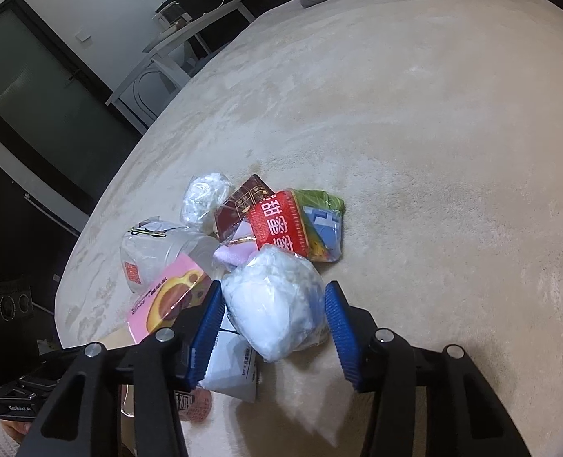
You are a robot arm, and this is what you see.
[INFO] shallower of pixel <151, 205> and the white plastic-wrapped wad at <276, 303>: white plastic-wrapped wad at <276, 303>
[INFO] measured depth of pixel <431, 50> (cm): 22
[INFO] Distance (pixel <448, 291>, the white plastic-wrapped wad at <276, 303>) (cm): 9
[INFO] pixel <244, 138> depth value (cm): 30
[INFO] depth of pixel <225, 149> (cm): 31
